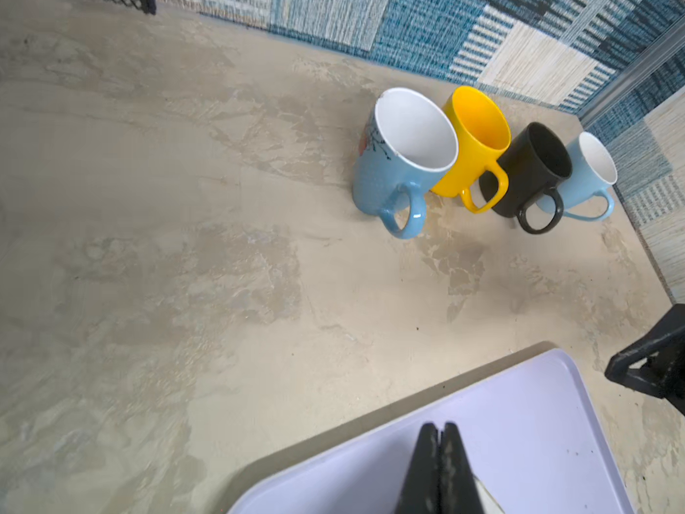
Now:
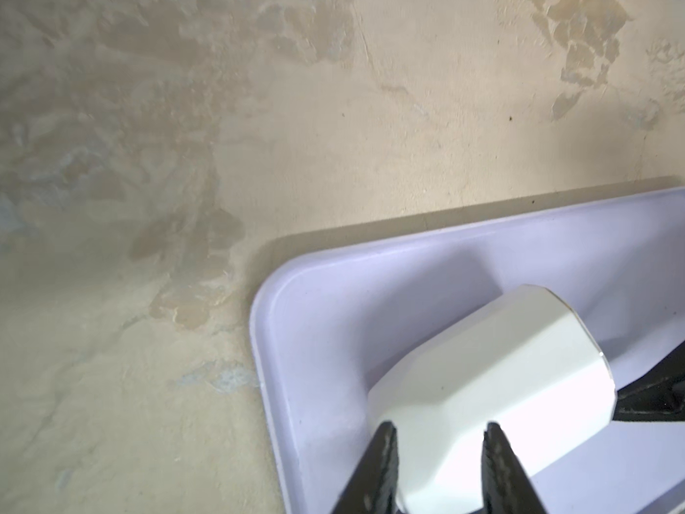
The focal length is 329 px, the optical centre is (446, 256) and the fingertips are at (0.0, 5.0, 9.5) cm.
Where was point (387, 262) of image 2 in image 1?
[331, 469]
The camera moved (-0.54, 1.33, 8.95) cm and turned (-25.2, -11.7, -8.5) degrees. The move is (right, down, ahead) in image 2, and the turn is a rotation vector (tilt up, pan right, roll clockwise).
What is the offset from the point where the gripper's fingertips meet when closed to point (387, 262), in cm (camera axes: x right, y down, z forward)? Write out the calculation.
Match in image 1: (331, 469)
Lens distortion: small, but non-square pixels can throw off triangulation
Depth by eye ≈ 19.7 cm
Right of the camera = (x - centre x) · depth / focal length = (387 - 446) · 19.7 / 329 = -3.5 cm
Down from the camera = (y - centre y) · depth / focal length = (262 - 256) · 19.7 / 329 = 0.4 cm
Offset = (right, down, depth) - fingertips = (-3.5, 0.4, 19.7) - (0.0, 5.0, 9.5) = (-3.5, -4.6, 10.2) cm
Between the fingers? no
